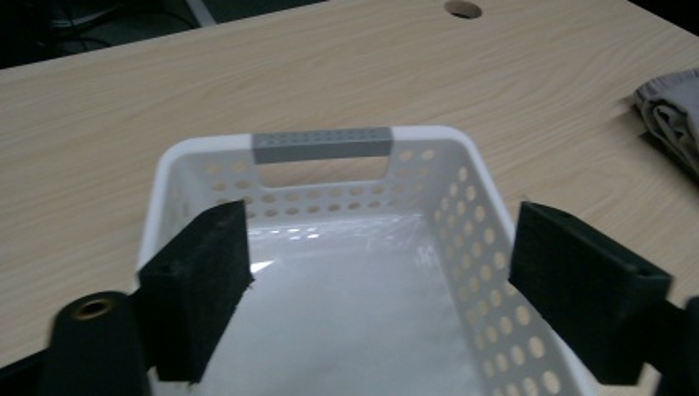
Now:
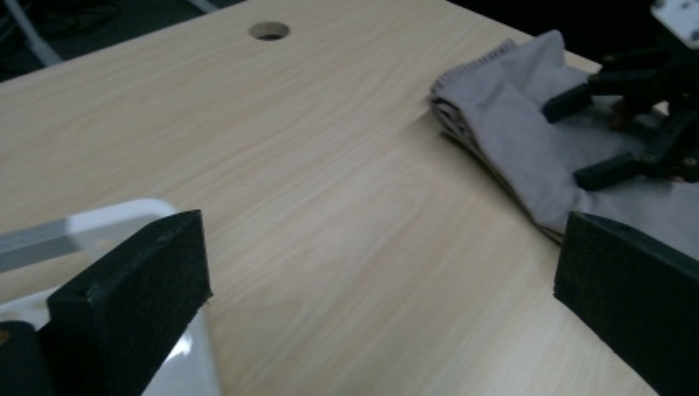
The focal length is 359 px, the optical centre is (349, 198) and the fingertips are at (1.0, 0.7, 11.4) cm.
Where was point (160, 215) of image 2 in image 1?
[459, 141]
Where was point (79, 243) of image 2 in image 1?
[393, 149]
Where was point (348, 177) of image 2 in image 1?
[548, 154]
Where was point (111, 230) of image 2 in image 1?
[418, 144]
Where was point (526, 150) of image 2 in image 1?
out of view
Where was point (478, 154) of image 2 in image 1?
[692, 160]
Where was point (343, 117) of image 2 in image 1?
[540, 101]
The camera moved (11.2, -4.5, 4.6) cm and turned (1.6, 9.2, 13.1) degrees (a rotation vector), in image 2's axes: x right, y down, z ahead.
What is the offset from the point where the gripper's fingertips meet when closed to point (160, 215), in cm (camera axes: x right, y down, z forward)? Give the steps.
Same point in image 1: (459, 141)
Lens distortion: small
Without the rotation = (459, 141) rotated by (-1.6, -9.2, -13.1) degrees = (385, 137)
Shift in x = 385 − 160 = 225 px
Pixels from centre = 385 − 349 = 36 px
Depth = (focal length × move right − pixels from centre × move ahead) / shift = (359 × 11.2 − 36 × 4.6) / 225 = (4020.8 − 165.6) / 225 = 3855.2 / 225 = 17.1 cm
Right of the camera = (x − centre x) × depth / focal length = (160 − 349) × 17.1 / 359 = -9.0 cm
Down from the camera = (y − centre y) × depth / focal length = (215 − 198) × 17.1 / 359 = 0.8 cm
Offset = (right, down, depth) − fingertips = (-9.0, 0.8, 17.1) − (1.0, 0.7, 11.4) = (-10.0, 0.1, 5.7) cm
Is that point where the fingertips would close? no
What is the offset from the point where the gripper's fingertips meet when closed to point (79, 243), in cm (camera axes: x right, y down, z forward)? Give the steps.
Same point in image 1: (393, 149)
Lens distortion: small
Without the rotation = (393, 149) rotated by (-1.6, -9.2, -13.1) degrees = (325, 157)
Shift in x = 325 − 79 = 246 px
Pixels from centre = 325 − 349 = -24 px
Depth = (focal length × move right − pixels from centre × move ahead) / shift = (359 × 11.2 − (-24) × 4.6) / 246 = (4020.8 − (-110.4)) / 246 = 4131.2 / 246 = 16.8 cm
Right of the camera ≈ -12.8 cm
Down from the camera ≈ 2.1 cm
Offset = (right, down, depth) − fingertips = (-12.8, 2.1, 16.8) − (1.0, 0.7, 11.4) = (-13.8, 1.4, 5.4) cm
Is that point where the fingertips would close? no
